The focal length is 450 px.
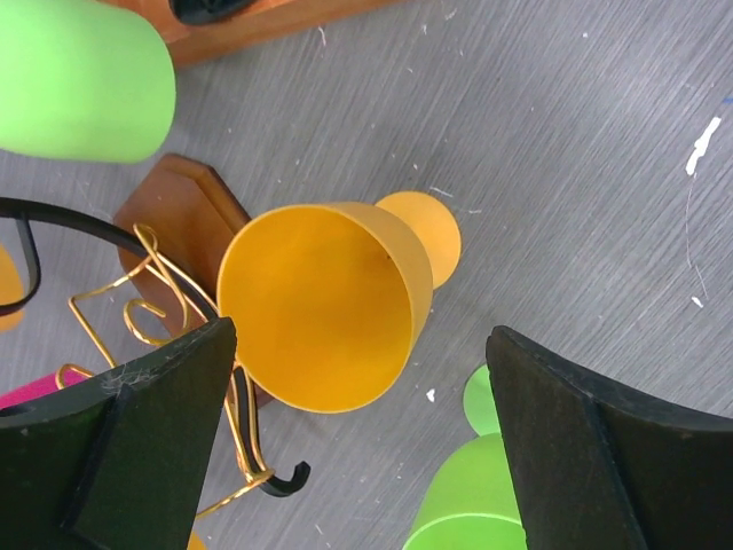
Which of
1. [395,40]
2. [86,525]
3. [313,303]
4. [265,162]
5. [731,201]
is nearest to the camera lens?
[86,525]

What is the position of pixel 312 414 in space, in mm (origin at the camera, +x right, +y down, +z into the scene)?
(-47, 118, 387)

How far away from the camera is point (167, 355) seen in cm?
10.6

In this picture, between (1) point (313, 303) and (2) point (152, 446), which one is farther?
(1) point (313, 303)

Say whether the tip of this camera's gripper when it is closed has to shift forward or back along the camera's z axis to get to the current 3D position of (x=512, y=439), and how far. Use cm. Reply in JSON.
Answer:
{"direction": "back", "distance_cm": 2.7}

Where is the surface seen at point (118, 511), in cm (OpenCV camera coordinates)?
(-4.4, 4.2, 7.9)

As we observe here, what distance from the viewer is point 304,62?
318 millimetres

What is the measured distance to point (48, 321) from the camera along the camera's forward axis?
1.570 feet

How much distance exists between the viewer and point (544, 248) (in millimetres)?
292

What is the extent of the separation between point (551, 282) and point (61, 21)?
0.298m

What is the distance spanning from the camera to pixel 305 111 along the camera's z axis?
1.069ft

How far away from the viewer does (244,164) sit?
35.3cm

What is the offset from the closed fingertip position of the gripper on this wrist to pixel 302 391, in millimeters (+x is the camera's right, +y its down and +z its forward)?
(-25, 32, 41)

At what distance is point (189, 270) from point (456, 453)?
0.266m

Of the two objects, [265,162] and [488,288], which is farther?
[265,162]

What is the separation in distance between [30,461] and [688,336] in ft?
1.070

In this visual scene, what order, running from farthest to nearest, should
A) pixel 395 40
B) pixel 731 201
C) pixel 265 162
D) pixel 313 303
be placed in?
pixel 265 162, pixel 395 40, pixel 731 201, pixel 313 303

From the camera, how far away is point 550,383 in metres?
0.097

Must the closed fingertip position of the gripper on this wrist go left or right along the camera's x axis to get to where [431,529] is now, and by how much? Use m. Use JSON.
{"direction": "right", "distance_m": 0.028}

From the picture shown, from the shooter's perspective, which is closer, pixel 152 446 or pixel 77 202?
pixel 152 446

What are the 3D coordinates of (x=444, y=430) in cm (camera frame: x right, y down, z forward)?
(6.1, 11.9, 34.7)

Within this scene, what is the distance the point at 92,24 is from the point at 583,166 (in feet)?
0.896

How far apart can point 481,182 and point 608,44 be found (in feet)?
0.341

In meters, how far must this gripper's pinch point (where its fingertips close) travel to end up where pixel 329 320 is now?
0.083

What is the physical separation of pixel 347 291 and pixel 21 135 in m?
0.165

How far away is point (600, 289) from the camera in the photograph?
0.937ft

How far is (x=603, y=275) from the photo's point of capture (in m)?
0.283
